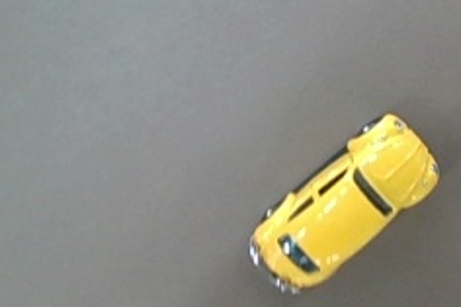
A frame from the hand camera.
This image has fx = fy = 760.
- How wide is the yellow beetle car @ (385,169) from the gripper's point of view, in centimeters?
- The breadth of the yellow beetle car @ (385,169) is about 4.8 centimeters.
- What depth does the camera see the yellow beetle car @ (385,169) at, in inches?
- The z-distance from the camera to the yellow beetle car @ (385,169) is 15.5 inches.
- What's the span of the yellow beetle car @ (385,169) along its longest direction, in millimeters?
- In real life, the yellow beetle car @ (385,169) is about 108 millimeters long.
